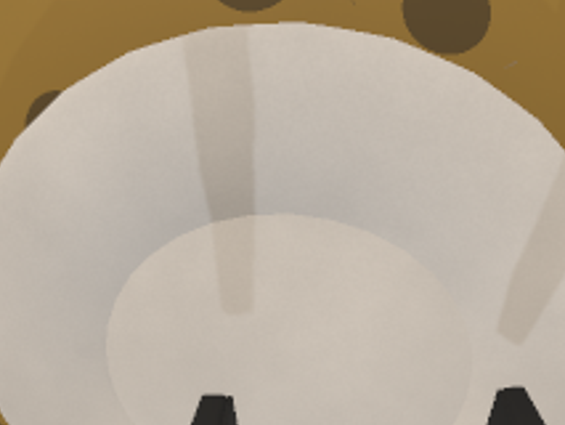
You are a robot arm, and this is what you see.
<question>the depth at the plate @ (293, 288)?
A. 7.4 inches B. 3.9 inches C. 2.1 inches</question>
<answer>B. 3.9 inches</answer>
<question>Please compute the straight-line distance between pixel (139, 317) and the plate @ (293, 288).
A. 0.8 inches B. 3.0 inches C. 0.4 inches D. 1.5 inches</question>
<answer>D. 1.5 inches</answer>
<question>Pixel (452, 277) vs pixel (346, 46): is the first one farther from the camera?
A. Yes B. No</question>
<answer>A. Yes</answer>
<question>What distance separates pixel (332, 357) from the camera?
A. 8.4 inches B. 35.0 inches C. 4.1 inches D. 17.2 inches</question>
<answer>C. 4.1 inches</answer>
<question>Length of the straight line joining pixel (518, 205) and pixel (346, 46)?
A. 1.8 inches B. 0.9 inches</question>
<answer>A. 1.8 inches</answer>
